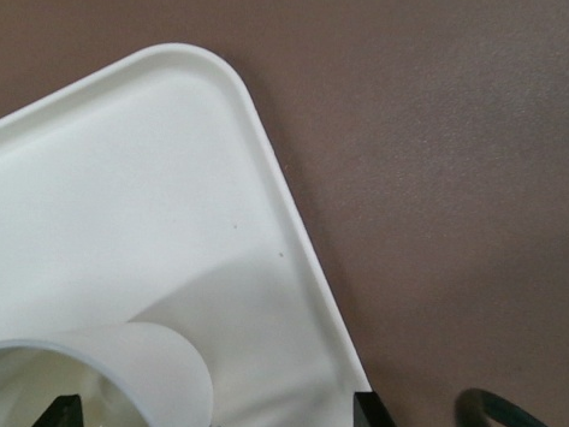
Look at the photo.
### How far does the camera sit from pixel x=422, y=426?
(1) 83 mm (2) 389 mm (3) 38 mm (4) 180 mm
(4)

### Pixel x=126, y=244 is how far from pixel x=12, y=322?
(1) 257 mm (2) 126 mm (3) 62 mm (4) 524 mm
(3)

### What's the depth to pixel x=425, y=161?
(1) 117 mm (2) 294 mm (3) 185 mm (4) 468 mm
(3)

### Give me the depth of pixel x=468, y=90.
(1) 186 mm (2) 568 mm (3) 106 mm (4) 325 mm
(1)

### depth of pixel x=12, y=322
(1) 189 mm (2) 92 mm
(1)

